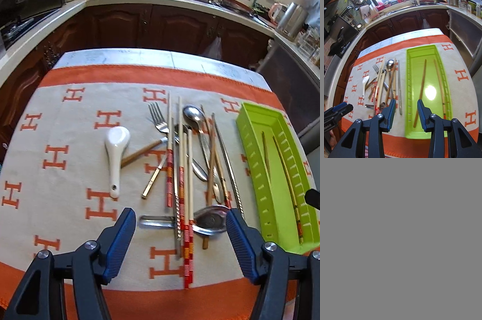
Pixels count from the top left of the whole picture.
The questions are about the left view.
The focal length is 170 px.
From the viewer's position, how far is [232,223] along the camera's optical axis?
0.097m

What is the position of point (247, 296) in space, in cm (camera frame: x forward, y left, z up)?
(17.6, -12.7, -20.8)

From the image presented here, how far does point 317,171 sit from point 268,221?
592 millimetres

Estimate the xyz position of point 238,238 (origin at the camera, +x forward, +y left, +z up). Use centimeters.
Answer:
(8.5, -4.4, -4.5)

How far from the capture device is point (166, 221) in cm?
22.4

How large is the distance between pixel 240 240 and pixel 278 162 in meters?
0.299

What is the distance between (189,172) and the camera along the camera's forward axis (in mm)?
261

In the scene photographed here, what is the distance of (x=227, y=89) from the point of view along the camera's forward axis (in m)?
0.388

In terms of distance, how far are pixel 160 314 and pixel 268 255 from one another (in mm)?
195

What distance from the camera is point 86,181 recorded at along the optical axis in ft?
0.784

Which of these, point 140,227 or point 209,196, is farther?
point 209,196

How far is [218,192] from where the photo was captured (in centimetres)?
25.5

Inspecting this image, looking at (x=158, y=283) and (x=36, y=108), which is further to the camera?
(x=36, y=108)

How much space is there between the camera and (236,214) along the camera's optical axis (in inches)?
3.91

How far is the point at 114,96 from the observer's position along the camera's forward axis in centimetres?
32.4

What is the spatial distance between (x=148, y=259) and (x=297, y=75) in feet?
3.172
